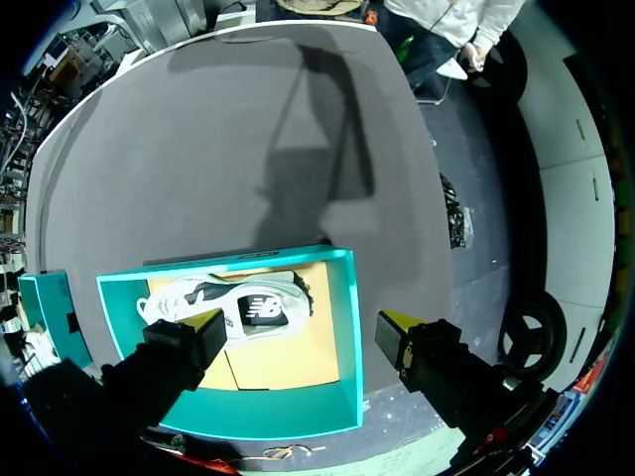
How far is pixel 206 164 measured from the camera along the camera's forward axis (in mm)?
338

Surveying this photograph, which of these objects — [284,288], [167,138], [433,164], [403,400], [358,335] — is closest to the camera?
[358,335]

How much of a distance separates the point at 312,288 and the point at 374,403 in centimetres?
151.1

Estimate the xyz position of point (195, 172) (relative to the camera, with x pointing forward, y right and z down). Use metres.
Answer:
(0.336, -0.213, -0.122)

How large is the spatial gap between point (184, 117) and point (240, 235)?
0.290 meters

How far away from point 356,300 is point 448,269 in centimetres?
30.5

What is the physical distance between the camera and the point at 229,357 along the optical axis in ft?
1.106

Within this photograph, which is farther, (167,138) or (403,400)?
(403,400)

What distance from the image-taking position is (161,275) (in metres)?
0.200

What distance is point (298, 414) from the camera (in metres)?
0.272

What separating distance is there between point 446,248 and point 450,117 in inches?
63.75

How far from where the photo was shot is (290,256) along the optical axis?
0.220 metres

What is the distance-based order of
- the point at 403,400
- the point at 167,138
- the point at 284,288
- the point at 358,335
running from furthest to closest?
the point at 403,400, the point at 167,138, the point at 284,288, the point at 358,335

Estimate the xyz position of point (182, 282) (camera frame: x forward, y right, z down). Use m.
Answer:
(0.287, -0.206, 0.072)

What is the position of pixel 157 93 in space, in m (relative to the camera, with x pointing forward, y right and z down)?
(0.318, -0.379, -0.355)

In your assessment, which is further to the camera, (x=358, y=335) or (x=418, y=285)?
(x=418, y=285)

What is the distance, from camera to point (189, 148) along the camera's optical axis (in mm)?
334

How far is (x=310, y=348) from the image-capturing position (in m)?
0.354

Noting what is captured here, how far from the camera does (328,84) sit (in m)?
0.363

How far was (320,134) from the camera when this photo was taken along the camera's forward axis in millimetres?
361

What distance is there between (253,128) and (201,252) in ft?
0.811

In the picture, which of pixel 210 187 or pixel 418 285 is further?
pixel 418 285

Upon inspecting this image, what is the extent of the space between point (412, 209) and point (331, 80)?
12.86 inches
